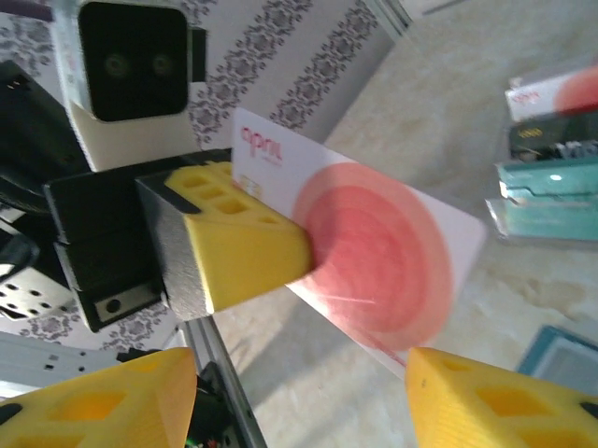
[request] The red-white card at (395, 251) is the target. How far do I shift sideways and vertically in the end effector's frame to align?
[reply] 2.3 centimetres to the right, 2.8 centimetres up
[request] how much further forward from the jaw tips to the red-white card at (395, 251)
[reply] 1.0 centimetres
